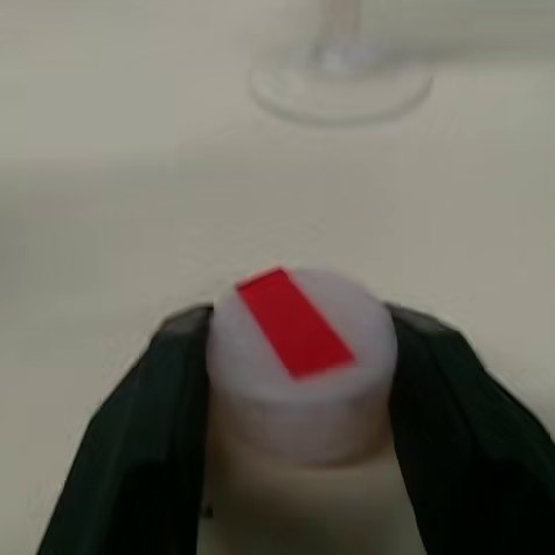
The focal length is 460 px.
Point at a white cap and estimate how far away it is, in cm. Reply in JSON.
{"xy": [300, 367], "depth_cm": 7.7}
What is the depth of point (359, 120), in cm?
16.2
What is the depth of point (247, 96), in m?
0.175
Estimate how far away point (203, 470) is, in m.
0.076
